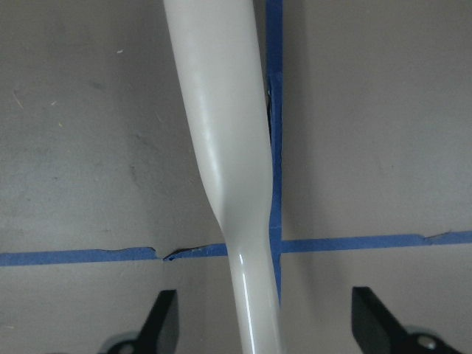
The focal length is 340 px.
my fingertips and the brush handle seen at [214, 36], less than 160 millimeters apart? yes
